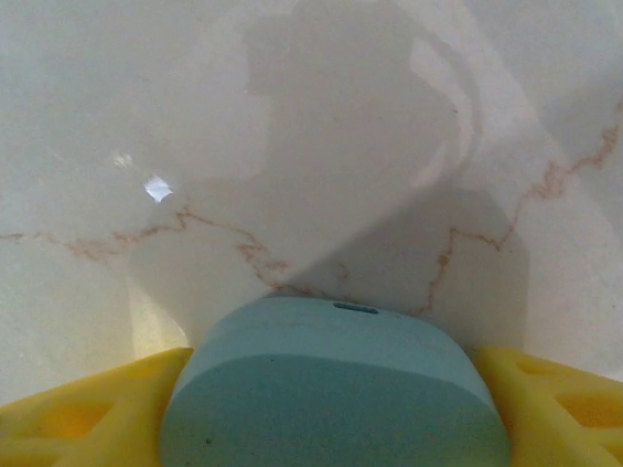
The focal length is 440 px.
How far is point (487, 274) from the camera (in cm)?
8.7
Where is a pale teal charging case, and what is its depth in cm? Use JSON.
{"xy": [300, 385], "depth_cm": 6.3}
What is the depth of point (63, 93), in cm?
7.6
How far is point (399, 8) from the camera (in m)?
0.07
